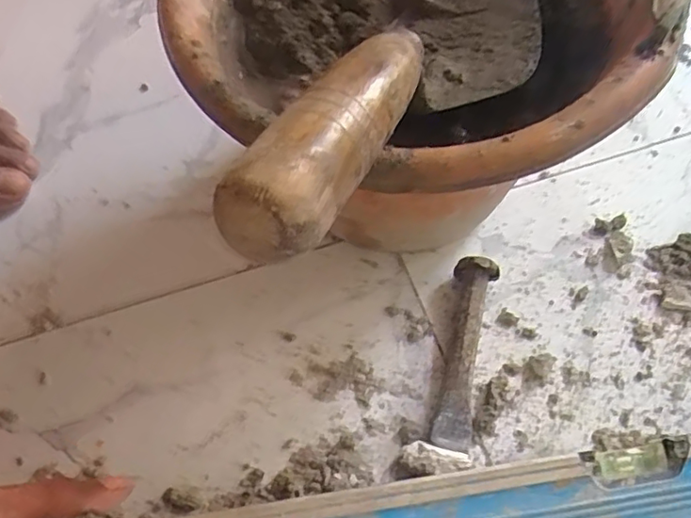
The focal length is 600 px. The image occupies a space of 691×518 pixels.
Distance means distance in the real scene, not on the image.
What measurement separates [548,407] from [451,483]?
0.290ft

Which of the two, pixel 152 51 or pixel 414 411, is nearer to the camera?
pixel 414 411

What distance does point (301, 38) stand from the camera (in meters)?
0.326

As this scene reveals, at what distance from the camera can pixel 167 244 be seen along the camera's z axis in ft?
1.306

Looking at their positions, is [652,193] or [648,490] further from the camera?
[652,193]

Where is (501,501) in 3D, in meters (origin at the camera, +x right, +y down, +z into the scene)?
(0.079, 0.123, 0.304)

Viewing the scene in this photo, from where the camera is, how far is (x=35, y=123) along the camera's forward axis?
1.427ft

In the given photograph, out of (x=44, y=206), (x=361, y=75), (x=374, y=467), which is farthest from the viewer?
(x=44, y=206)

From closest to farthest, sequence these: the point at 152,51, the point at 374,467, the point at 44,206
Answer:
the point at 374,467
the point at 44,206
the point at 152,51

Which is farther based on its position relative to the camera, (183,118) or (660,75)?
(183,118)

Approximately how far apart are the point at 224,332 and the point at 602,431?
234 millimetres

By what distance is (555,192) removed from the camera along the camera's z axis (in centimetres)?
42.3

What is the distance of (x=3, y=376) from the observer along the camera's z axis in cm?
35.9

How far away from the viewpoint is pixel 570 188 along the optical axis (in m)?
0.424

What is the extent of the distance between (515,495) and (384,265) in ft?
0.522

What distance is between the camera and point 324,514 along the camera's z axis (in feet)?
0.977

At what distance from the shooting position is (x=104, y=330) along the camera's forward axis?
37.0cm

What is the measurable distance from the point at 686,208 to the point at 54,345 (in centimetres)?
42.5

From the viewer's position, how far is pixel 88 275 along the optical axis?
0.391 meters

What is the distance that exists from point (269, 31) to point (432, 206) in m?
0.128

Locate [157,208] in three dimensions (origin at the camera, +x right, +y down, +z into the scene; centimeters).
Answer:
(-12.9, -3.5, 41.1)

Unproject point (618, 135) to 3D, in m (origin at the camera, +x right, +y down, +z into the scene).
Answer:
(0.198, -0.090, 0.433)

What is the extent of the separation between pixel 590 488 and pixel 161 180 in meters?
0.328
